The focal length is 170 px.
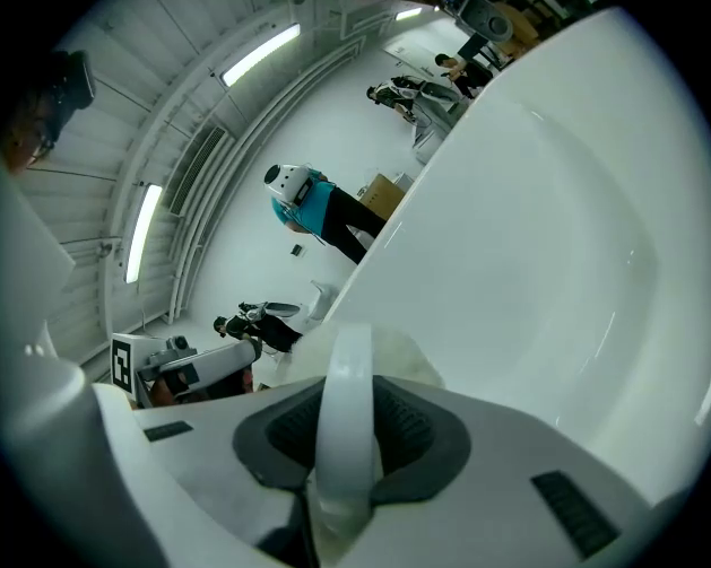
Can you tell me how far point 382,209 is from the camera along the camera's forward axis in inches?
71.37

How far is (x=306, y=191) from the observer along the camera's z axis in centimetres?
130.6

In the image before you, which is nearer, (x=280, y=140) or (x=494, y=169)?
(x=494, y=169)

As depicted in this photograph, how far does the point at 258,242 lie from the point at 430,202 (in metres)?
2.819

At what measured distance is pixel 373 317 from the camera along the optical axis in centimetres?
22.6

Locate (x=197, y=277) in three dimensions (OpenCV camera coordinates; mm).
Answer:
(-2777, -152, 2400)

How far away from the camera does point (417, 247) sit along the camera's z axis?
0.706 feet

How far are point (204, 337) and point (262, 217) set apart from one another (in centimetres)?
256.2

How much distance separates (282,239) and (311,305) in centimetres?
110.6

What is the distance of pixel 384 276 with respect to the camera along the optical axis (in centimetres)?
22.2

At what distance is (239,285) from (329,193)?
225.6cm

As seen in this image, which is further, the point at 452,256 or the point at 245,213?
the point at 245,213

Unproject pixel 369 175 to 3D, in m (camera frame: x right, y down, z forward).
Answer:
(0.202, -1.657, 2.386)

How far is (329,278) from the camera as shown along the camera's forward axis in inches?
106.01

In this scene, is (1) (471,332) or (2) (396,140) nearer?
(1) (471,332)

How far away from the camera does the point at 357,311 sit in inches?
8.97

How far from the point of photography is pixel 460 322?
0.214 m

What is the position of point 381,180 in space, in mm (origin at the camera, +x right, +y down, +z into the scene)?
(284, -1156, 1742)

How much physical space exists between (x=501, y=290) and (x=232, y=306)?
11.058ft

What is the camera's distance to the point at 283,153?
85.59 inches

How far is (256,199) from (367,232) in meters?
1.999
